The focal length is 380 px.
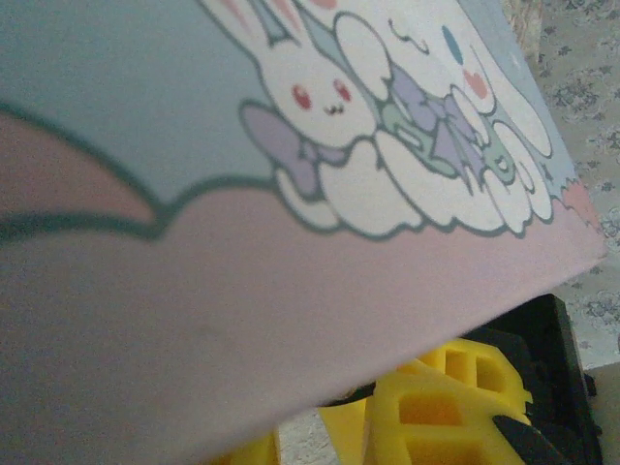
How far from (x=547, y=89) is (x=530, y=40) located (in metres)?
0.114

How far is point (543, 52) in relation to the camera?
50.0 centimetres

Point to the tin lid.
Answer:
[291,194]

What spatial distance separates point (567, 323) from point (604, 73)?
1.540 ft

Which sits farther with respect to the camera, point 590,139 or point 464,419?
point 590,139

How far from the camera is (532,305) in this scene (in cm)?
15.2

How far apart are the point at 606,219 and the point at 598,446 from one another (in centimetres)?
47.3

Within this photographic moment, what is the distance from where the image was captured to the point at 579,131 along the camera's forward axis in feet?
1.619

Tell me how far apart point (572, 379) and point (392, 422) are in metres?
0.106

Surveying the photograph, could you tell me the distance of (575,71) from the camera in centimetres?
48.2

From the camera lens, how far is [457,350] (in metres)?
0.122

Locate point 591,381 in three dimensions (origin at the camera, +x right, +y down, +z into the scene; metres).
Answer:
(0.106, 0.057, 0.144)

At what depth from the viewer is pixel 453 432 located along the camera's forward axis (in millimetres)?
57

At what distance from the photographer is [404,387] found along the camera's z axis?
0.072m

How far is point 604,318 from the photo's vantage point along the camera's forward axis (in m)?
0.519

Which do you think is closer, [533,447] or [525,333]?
[533,447]

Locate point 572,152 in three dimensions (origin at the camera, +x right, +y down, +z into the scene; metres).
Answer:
(0.345, -0.108, 0.504)

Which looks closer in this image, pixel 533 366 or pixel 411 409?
pixel 411 409
